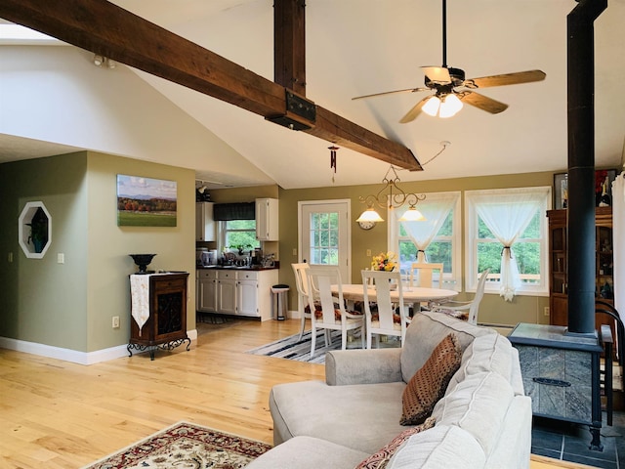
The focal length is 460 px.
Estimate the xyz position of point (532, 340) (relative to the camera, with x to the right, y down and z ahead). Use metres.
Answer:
(1.45, 0.70, 3.04)

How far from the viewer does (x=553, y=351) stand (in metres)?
2.98

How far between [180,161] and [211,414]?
338 cm

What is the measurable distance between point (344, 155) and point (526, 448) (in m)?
5.26

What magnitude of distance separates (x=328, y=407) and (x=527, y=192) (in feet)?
16.4

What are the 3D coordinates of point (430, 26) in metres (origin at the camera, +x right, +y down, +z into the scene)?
(0.96, -1.70, 3.79)

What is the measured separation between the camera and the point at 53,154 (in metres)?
5.11

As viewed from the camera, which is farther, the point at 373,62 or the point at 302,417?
the point at 373,62

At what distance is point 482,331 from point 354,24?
2824 mm

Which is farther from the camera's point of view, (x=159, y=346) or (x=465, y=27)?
(x=159, y=346)

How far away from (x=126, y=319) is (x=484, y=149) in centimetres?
473

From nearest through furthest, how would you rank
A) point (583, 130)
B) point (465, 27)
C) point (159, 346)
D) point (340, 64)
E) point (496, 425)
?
point (496, 425) → point (583, 130) → point (465, 27) → point (340, 64) → point (159, 346)

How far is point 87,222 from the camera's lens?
192 inches

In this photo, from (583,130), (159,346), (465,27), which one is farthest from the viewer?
(159,346)

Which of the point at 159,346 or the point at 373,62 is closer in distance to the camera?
the point at 373,62

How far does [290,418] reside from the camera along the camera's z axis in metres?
2.23

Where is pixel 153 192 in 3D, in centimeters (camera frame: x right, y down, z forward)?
(-191, -50, 558)

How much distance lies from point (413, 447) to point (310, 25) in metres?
3.77

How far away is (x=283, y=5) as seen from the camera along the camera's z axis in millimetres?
3625

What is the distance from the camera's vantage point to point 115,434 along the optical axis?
10.2 feet

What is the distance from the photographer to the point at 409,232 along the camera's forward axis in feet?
22.7

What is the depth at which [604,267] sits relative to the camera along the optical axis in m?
5.43

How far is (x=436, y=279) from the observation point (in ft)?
22.2
